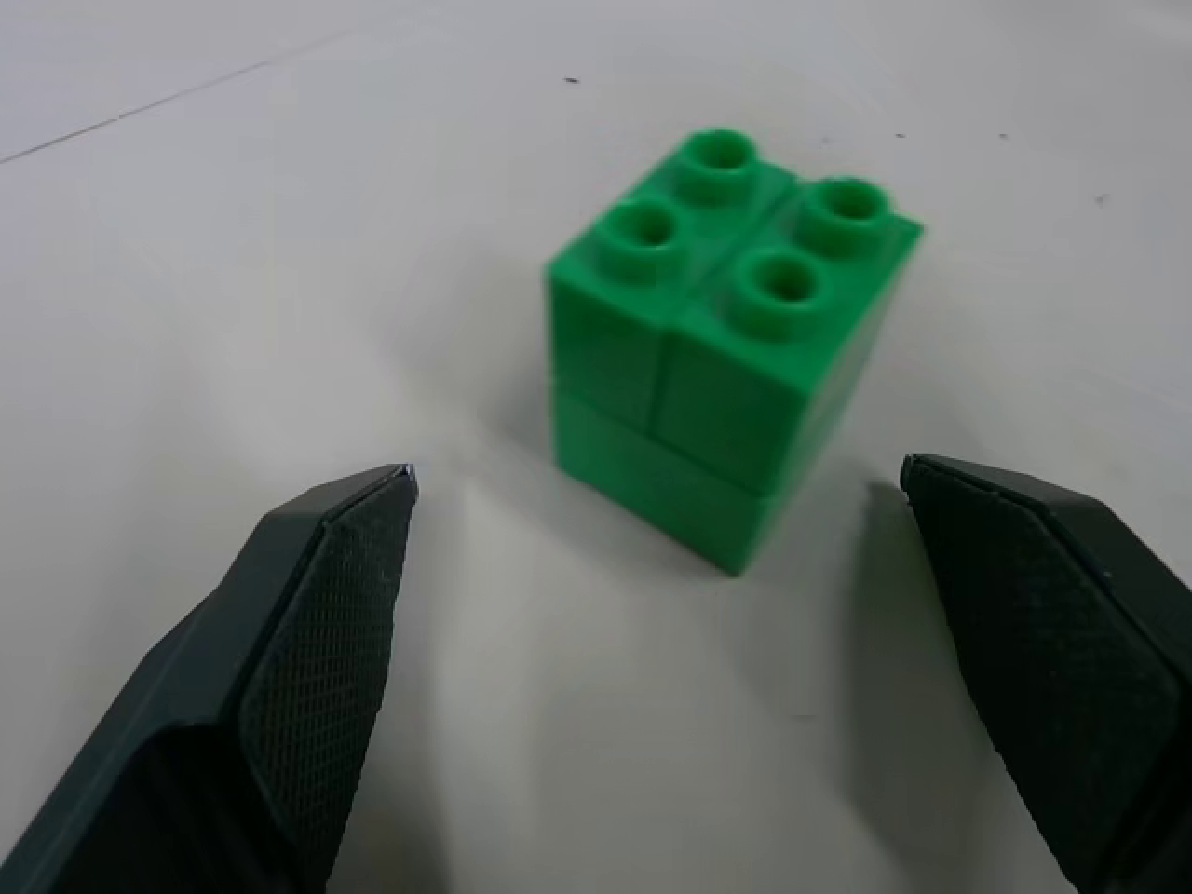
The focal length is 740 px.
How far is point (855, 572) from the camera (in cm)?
9.7
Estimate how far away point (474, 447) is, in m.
0.107
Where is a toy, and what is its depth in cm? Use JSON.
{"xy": [717, 306], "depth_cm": 7.6}
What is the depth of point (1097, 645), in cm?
6.2
